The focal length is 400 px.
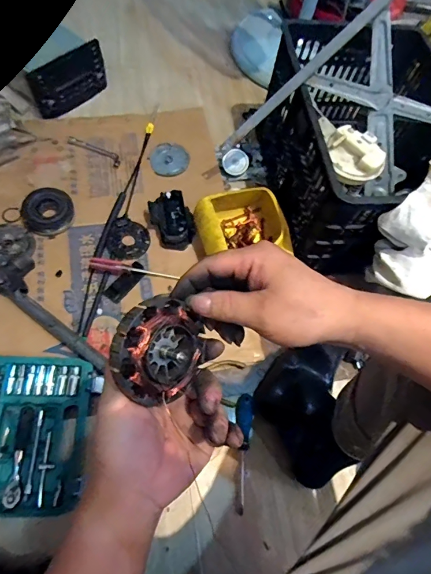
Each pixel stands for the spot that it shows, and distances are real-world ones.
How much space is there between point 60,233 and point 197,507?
63.0cm

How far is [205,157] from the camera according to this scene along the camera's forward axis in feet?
3.327

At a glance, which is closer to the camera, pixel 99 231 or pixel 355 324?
pixel 355 324

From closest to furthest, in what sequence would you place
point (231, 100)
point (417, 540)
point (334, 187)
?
point (417, 540) < point (334, 187) < point (231, 100)

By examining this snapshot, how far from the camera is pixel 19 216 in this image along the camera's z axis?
0.888 metres

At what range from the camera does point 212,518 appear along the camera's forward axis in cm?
68.4

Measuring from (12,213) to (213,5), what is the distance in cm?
102.6

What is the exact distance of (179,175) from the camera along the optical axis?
38.82 inches

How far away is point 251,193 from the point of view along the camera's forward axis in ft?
2.820

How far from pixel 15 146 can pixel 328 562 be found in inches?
40.46

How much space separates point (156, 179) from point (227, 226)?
0.726ft

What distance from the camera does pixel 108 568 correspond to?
10.04 inches

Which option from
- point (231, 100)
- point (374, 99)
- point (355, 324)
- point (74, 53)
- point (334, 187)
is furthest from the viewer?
point (231, 100)

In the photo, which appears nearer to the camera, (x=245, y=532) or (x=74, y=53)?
(x=245, y=532)

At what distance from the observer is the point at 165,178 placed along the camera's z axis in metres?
0.978

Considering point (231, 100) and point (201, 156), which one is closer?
point (201, 156)

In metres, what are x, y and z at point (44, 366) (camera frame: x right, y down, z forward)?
(-0.313, 0.147, 0.725)

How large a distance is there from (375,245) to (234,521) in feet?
1.898

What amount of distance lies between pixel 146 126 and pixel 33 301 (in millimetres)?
543

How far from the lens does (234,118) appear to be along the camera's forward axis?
43.99 inches

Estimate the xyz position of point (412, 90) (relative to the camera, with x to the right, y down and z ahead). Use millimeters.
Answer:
(489, -488, 984)

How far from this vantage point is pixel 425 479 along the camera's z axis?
0.350 metres

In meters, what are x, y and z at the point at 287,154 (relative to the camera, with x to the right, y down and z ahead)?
(0.162, -0.298, 0.890)
